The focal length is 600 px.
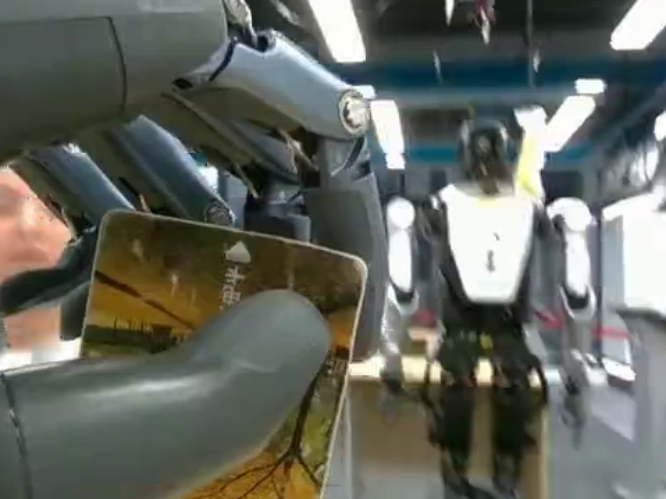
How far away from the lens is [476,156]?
1864 millimetres

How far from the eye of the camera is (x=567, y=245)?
1.829 meters

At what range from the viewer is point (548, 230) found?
185.8 cm

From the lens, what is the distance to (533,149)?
1853 millimetres

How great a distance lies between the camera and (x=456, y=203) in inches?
73.31

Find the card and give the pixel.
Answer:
[185, 273]

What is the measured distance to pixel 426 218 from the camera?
1.914 meters

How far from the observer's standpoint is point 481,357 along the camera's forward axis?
6.235ft
